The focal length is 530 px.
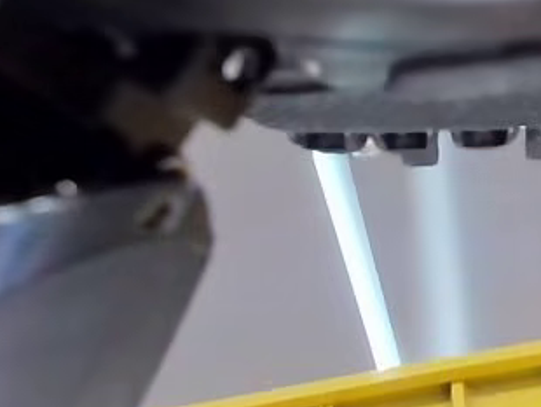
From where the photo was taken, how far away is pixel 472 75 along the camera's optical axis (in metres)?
0.055

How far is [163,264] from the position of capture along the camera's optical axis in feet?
0.193

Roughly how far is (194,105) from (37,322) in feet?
0.084

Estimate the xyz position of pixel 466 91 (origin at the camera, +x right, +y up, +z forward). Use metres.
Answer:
(0.022, 0.013, 0.058)

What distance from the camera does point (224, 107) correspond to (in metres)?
0.062

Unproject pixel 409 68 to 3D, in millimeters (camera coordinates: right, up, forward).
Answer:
(14, 14, 55)

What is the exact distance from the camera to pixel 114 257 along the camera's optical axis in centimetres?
5.3

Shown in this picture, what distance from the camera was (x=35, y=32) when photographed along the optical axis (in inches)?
2.16

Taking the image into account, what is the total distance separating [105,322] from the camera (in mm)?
56

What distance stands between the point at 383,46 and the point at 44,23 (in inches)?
1.20

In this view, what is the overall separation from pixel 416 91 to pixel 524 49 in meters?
0.013

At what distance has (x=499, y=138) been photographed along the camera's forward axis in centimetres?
9.5

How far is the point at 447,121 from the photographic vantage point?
0.071 m

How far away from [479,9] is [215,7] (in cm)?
2.4

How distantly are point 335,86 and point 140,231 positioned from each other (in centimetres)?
2.6

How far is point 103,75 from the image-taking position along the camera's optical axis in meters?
0.055

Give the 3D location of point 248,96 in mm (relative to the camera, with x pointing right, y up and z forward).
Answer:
(-2, 11, 62)
